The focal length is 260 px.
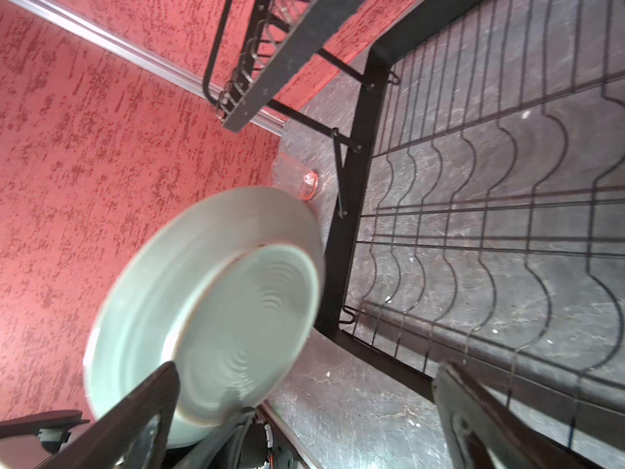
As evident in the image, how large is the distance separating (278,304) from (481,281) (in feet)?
0.66

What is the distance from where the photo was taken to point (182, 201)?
733mm

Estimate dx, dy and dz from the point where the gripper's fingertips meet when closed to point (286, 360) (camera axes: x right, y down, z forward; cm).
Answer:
(-1.9, 5.5, 13.7)

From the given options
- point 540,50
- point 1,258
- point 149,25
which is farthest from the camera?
point 149,25

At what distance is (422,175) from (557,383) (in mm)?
217

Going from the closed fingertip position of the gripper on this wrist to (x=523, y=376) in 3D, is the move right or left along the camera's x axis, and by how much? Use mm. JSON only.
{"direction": "right", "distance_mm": 175}

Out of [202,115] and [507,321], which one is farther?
[202,115]

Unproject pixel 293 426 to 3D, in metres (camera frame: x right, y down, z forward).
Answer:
(-0.035, 0.310, 0.463)

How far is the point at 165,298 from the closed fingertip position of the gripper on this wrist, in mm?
89

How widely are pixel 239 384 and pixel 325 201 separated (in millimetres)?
391

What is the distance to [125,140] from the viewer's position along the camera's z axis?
0.67 metres

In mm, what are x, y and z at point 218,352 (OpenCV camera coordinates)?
(-62, 72, 171)

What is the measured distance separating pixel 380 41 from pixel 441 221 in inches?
10.75

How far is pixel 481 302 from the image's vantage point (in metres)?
0.26

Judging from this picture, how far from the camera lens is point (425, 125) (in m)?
0.34

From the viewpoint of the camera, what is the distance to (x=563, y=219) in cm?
20.8

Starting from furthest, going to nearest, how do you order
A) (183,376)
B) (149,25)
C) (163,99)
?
(163,99) → (149,25) → (183,376)

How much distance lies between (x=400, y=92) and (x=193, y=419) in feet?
1.43

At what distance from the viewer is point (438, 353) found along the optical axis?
284mm

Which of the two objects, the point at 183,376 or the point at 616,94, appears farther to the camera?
the point at 616,94

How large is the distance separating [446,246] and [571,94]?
0.15 meters

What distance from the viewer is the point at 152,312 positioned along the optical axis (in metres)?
0.14

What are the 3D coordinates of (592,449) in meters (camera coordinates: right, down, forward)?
(0.188, 0.135, 0.188)

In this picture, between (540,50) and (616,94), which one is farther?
(540,50)

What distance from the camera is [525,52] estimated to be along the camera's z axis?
0.26m

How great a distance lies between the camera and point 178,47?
26.03 inches

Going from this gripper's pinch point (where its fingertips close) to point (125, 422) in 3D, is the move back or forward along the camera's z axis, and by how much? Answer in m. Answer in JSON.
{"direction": "back", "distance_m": 0.024}
